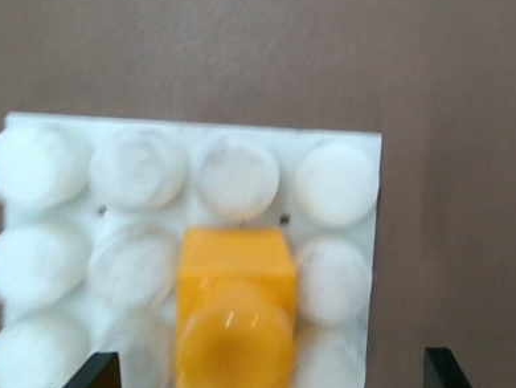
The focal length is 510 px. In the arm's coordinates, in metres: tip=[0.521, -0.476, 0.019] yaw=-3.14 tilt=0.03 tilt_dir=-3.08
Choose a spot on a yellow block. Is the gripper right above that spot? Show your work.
Yellow block: at (230, 346)
Spot straight below the gripper: (274, 360)
Gap right in the picture ≈ -0.008 m
Gap up in the picture ≈ 0.024 m
Picture right, in the arm's axes = (cos(yaw), sin(yaw)) = (cos(-3.14), sin(-3.14)) = (-1.000, -0.002)
Picture up, in the arm's axes = (-sin(yaw), cos(yaw)) = (0.002, -1.000)
Move = gap right × picture right + gap up × picture up = -0.008 × (-1.000, -0.002) + 0.024 × (0.002, -1.000) = (0.008, -0.024) m
Goal = tip + move = (0.521, -0.476) + (0.008, -0.024) = (0.529, -0.500) m
Distance to move = √(0.008² + (-0.024)²) = 0.025 m
Lined up (within 0.02 m)? 0.025 ≥ 0.02, so no
